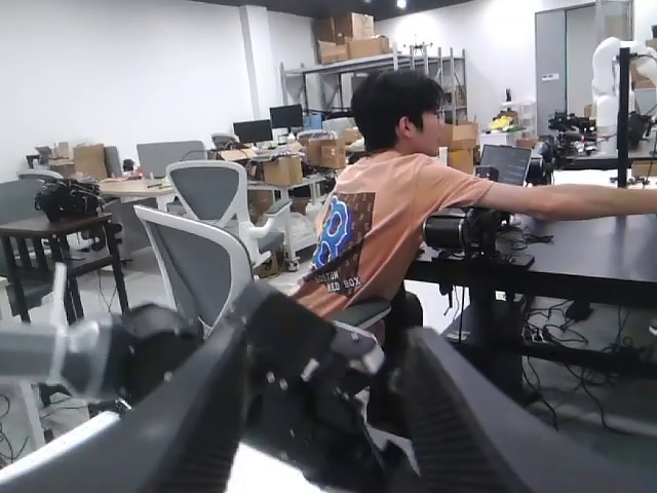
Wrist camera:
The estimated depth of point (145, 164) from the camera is 4.023 m.
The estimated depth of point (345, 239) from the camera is 1.318 m.
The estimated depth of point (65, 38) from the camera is 4.382 m.
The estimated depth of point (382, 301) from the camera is 1.367 m.
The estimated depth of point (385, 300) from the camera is 1.370 m.
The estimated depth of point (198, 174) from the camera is 2.692 m.
